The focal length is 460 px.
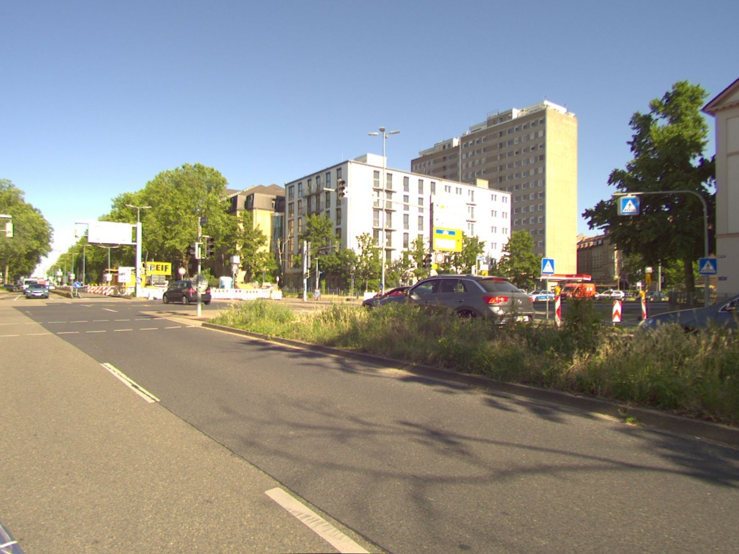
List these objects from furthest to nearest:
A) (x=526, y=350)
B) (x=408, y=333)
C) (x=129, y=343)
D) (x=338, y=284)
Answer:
(x=338, y=284) → (x=129, y=343) → (x=408, y=333) → (x=526, y=350)

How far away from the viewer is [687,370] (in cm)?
526

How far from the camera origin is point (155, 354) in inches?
362

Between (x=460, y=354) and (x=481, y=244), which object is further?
(x=481, y=244)

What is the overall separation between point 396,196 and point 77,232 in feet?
140

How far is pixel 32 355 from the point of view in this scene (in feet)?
29.7

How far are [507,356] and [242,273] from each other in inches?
2528

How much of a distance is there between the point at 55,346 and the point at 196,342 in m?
3.13

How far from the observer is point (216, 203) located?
232 ft

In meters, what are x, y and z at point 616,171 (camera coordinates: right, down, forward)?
(19.71, -8.22, 38.48)

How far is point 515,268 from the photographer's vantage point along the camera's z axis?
244ft

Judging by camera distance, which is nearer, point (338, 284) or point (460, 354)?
point (460, 354)

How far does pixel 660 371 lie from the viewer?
5.41 m

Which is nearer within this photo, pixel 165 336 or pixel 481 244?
pixel 165 336

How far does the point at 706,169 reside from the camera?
115ft

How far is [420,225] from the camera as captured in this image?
71512mm

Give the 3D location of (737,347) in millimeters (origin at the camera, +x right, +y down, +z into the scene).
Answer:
(4267, 801, 5711)

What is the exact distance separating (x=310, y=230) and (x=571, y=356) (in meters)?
56.1

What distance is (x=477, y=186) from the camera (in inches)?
3164

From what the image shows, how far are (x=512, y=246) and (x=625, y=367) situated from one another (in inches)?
2904

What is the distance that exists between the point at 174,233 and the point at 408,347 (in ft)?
234

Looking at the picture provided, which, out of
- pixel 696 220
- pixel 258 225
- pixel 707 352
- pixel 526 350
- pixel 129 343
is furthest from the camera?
pixel 258 225

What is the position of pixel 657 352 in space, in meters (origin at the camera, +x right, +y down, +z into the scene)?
(3.32, 0.85, 5.62)
